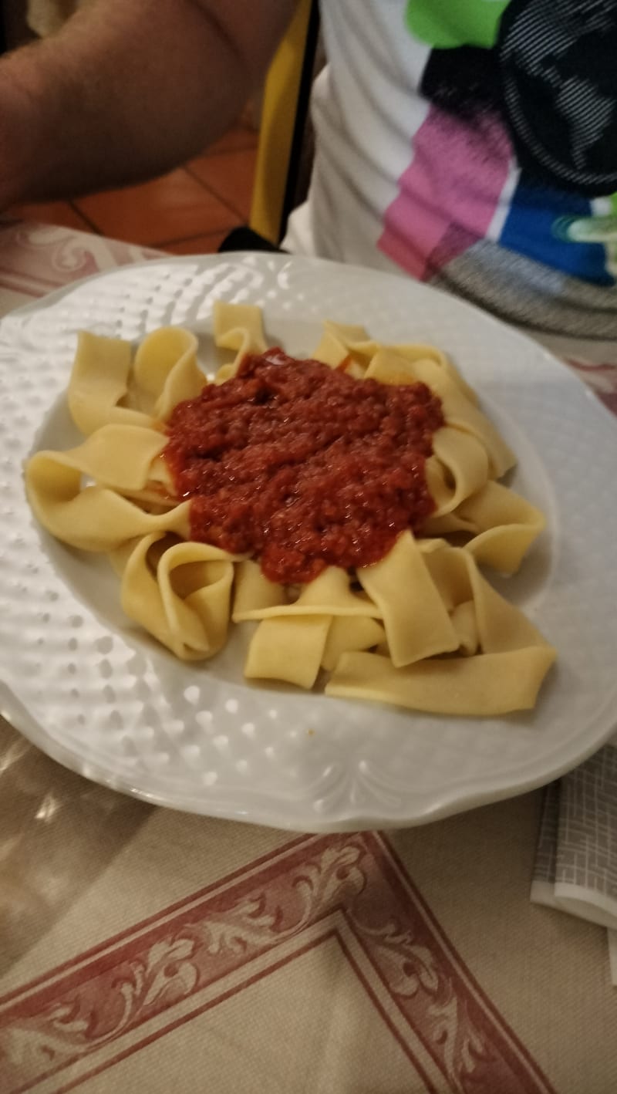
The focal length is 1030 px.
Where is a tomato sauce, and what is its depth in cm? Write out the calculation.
Location: (305, 465)
Edge pixels: (169, 463), (423, 465)
Span in pixels = √((423 - 169)² + (465 - 463)²) = 254 px
Real span ≈ 10.3 cm
Distance from the camera = focal length × real span / span in pixels = 1030 × 10.3 / 254 = 41.8 cm
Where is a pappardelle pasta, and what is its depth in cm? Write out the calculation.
Location: (345, 595)
Edge pixels: (69, 407), (554, 652)
Span in pixels = √((554 - 69)² + (652 - 407)²) = 543 px
Real span ≈ 21.4 cm
Distance from the camera = focal length × real span / span in pixels = 1030 × 21.4 / 543 = 40.6 cm
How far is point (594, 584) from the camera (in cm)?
38.8
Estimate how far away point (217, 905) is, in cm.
33.3
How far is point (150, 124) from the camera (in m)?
0.53
